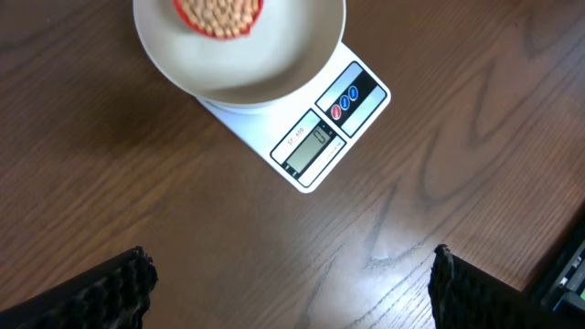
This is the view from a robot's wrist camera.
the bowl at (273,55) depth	30 centimetres
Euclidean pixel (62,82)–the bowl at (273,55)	23 centimetres
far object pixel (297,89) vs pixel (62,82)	pixel (62,82)
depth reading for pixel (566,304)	33 centimetres
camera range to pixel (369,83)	33 centimetres
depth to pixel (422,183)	34 centimetres
